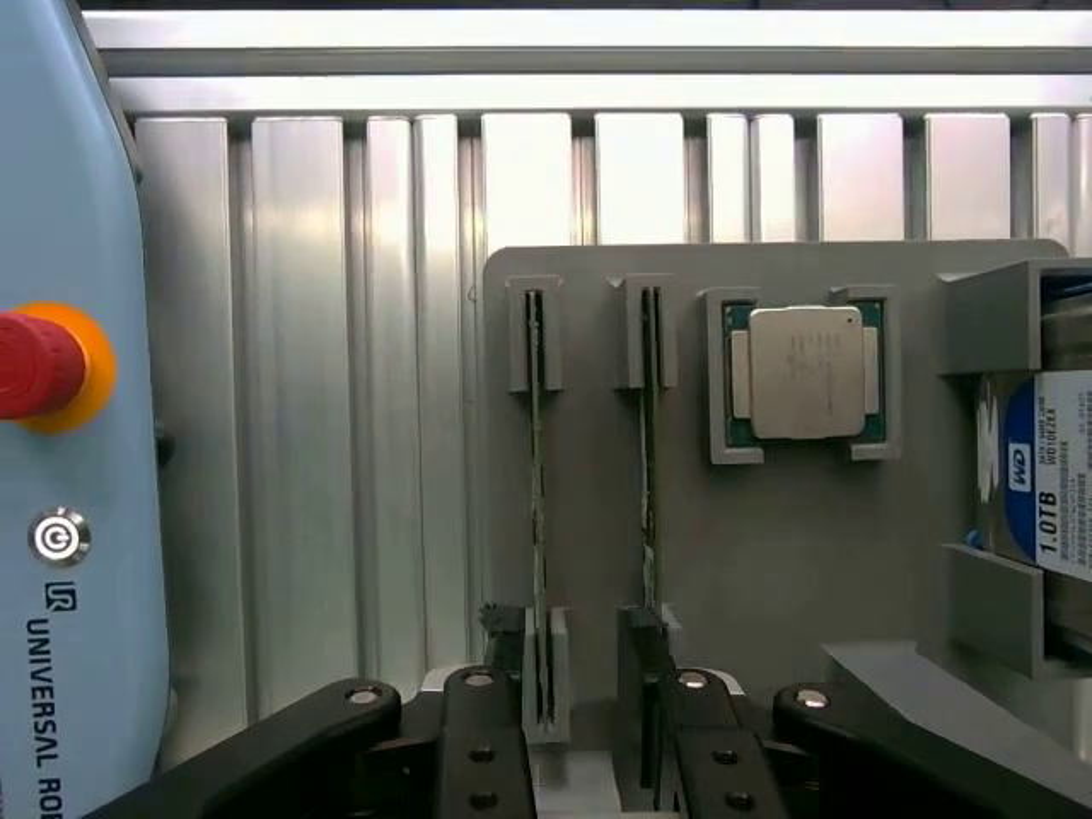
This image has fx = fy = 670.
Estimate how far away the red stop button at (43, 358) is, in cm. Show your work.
Real size ≈ 2.6 cm
Edges: (43, 319), (43, 415)
Size in pixels = 415 - 319 = 96 px
Depth = focal length × real size / size in pixels = 670 × 2.6 / 96 = 18.1 cm
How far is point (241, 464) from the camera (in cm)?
23.4
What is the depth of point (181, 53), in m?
0.229
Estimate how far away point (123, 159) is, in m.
0.197
